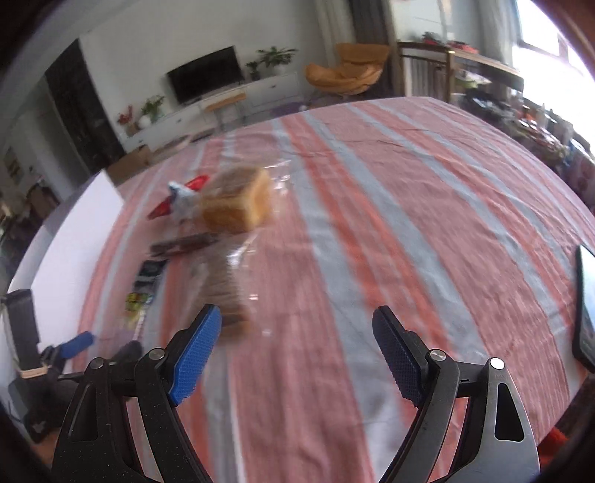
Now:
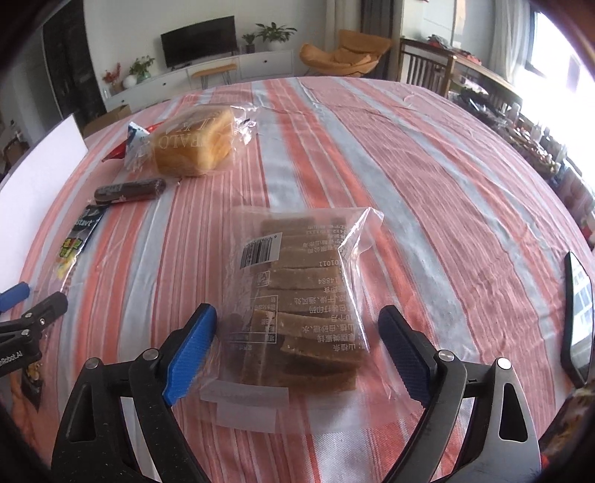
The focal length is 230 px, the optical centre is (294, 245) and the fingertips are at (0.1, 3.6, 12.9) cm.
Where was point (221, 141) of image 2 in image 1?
[262, 201]
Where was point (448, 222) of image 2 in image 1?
[461, 247]
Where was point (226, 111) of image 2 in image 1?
[262, 172]
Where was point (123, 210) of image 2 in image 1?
[182, 265]
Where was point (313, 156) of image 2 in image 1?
[342, 202]
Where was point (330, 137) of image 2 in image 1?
[353, 179]
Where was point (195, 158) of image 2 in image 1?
[242, 218]
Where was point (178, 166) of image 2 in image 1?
[228, 225]
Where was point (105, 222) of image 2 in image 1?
[167, 277]
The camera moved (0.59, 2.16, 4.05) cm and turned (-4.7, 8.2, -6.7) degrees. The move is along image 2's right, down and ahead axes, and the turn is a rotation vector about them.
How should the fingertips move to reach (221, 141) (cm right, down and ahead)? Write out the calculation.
Same point in image 1: (262, 201)
Lens distortion: too large to triangulate
Depth ~ 18.0 cm
Right of the camera ~ -6.4 cm
Down from the camera ~ -9.1 cm
From the fingertips = (right, down, depth) - fingertips = (-6.4, -9.1, 18.0) - (0.1, 3.6, 12.9) = (-6.5, -12.7, 5.1) cm
Between the fingers? no
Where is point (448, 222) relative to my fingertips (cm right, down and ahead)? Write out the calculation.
Same point in image 1: (461, 247)
Lens distortion: too large to triangulate
Depth ~ 15.4 cm
Right of the camera ~ 12.3 cm
Down from the camera ~ -1.8 cm
From the fingertips = (right, down, depth) - fingertips = (12.3, -1.8, 15.4) - (0.1, 3.6, 12.9) = (12.2, -5.4, 2.5) cm
Between the fingers? no
